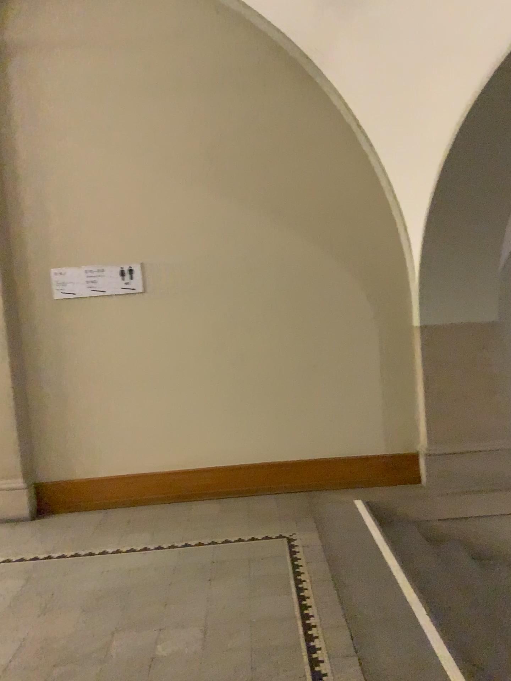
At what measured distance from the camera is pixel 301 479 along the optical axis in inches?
161

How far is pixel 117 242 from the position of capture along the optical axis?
4.00m

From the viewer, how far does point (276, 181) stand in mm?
3988

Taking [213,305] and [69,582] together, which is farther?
[213,305]

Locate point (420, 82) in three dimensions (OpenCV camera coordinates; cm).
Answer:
(87, -131, 296)

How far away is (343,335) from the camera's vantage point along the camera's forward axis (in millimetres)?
4066

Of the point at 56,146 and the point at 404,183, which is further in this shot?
the point at 56,146

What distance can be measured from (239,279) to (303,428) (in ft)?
3.85

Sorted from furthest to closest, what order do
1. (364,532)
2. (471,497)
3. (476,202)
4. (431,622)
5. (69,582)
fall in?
(471,497), (476,202), (364,532), (69,582), (431,622)

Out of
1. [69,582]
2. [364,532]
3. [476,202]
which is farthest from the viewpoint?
[476,202]

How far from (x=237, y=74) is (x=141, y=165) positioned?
0.92 meters

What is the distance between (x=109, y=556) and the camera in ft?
10.6

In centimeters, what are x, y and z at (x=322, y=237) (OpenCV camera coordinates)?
(48, -68, 402)

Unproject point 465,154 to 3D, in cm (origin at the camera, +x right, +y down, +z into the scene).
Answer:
(119, -101, 318)

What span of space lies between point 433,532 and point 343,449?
810mm

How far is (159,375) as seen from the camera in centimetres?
407

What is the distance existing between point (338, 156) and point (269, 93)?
0.66 m

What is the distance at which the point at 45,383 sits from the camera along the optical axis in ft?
13.3

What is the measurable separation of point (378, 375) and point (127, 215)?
212 centimetres

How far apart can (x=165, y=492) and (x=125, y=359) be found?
997mm

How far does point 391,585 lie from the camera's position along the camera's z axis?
267cm

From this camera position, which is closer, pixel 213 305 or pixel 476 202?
pixel 476 202

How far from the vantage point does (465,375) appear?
3.96m
